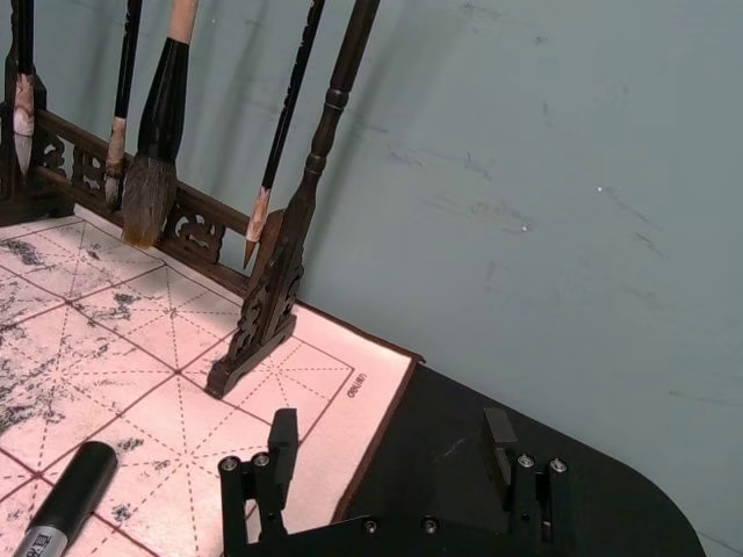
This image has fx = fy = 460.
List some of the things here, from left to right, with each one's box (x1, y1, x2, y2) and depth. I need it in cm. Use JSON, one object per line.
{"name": "wooden brush stand", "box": [0, 0, 378, 398], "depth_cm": 42.9}
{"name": "calligraphy practice mat", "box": [0, 208, 411, 557], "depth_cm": 31.5}
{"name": "calligraphy brush", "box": [13, 0, 35, 176], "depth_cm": 33.2}
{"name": "black marker pen", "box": [14, 441, 117, 557], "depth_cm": 21.4}
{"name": "calligraphy brush", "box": [104, 0, 142, 209], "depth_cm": 31.7}
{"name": "calligraphy brush", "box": [122, 0, 199, 247], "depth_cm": 30.0}

